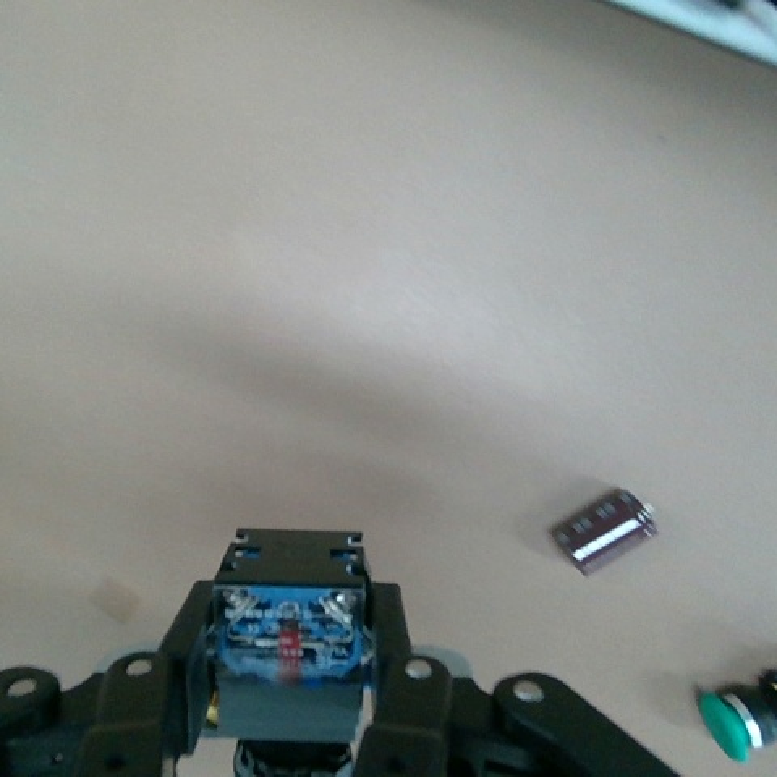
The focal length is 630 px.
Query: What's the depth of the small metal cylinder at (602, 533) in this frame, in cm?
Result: 36.5 cm
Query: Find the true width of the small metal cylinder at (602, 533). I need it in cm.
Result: 3.2 cm
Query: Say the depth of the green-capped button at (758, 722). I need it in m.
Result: 0.367 m
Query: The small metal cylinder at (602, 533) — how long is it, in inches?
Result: 2.2 in
